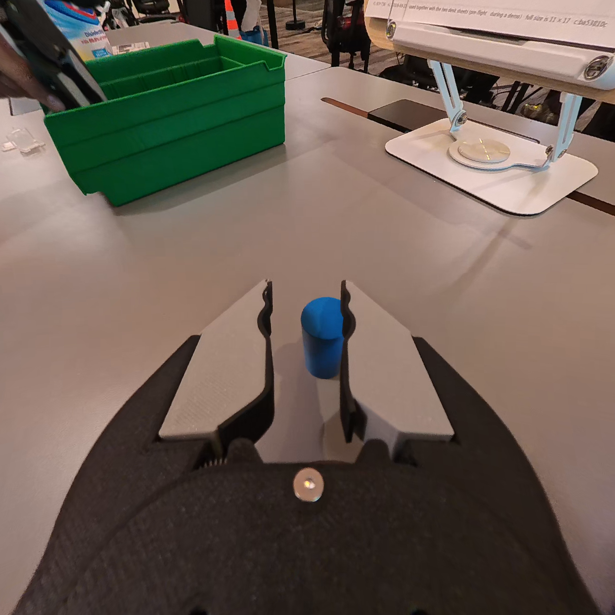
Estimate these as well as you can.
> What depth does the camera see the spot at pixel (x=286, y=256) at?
About 10 in.
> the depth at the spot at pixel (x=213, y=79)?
Maybe 12 in.
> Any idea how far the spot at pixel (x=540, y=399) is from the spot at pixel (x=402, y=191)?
Close to 10 in.
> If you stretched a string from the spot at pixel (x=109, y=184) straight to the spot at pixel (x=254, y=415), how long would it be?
~15 in
